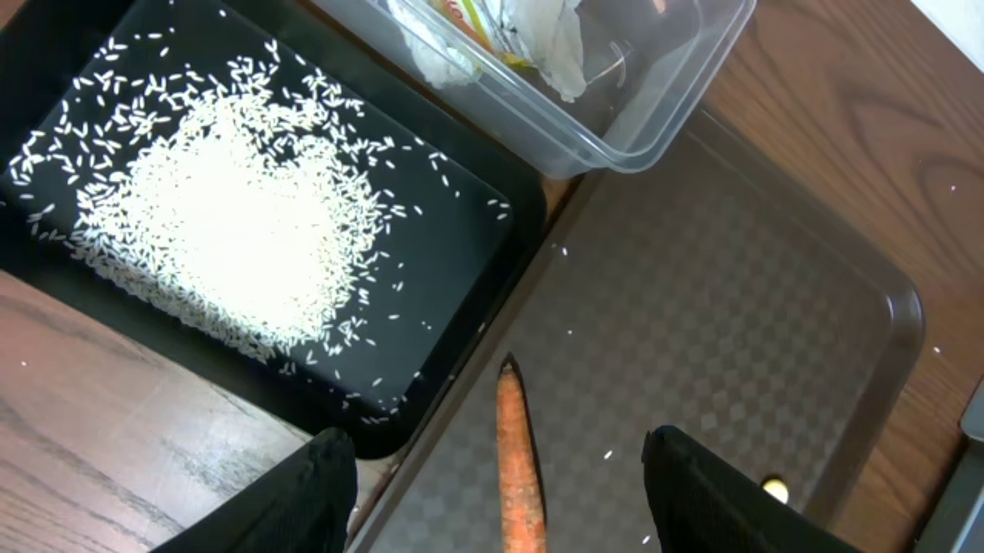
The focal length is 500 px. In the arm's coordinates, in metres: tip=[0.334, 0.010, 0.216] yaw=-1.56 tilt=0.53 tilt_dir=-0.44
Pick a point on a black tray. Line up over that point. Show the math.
Black tray: pixel (56, 33)
Going straight down, the gripper lands at: (406, 335)
Error right in the image: about -0.180 m
Error up in the image: about 0.159 m
Image right, in the arm's axes = (cos(yaw), sin(yaw)) = (cos(-1.56), sin(-1.56)) = (0.011, -1.000)
Image up, in the arm's axes = (-sin(yaw), cos(yaw)) = (1.000, 0.011)
Move = error right * image right + error up * image up = -0.180 * (0.011, -1.000) + 0.159 * (1.000, 0.011) = (0.157, 0.182) m
Goal = tip + move = (0.334, 0.010) + (0.157, 0.182) = (0.491, 0.192) m
Length of the move = sqrt(0.157^2 + 0.182^2) = 0.240 m
Lined up before moving (within 0.02 m)? 0.240 >= 0.02, so no
